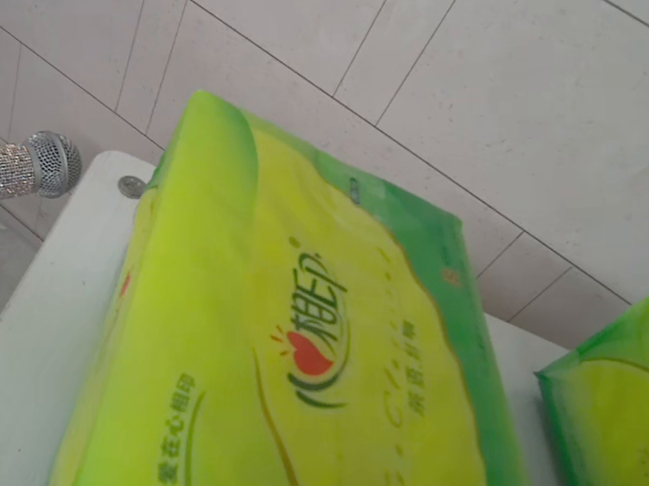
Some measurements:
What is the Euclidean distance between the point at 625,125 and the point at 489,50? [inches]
3.4 inches
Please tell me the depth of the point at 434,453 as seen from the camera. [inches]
4.7 inches
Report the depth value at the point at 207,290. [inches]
4.5 inches
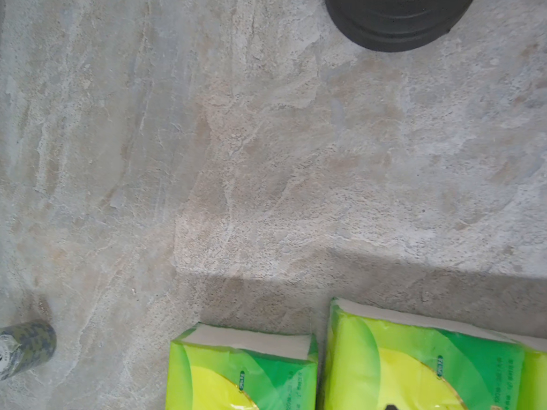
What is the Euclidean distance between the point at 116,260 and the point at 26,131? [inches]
6.0 inches
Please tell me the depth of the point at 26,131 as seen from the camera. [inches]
11.4 inches
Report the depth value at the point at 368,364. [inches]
6.8 inches
